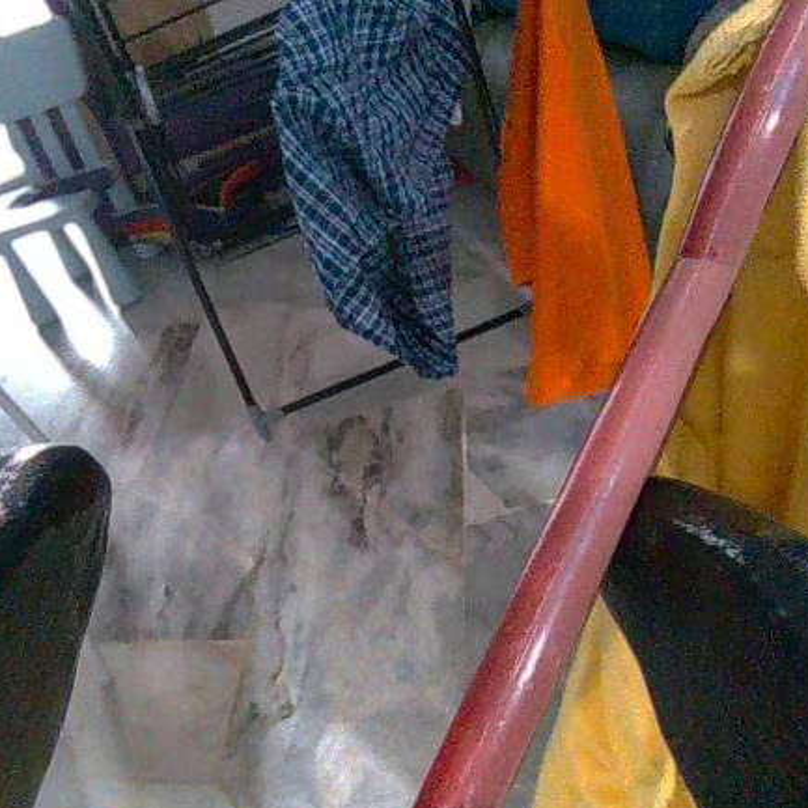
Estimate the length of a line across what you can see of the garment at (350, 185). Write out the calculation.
Actual size: about 16.2 cm
Edges: (287, 184), (447, 188)
Apparent size = sqrt((447 - 287)^2 + (188 - 184)^2) = 160 px
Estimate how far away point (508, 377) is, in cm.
125.5
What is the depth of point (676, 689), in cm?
8.3
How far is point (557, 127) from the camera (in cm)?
71.7
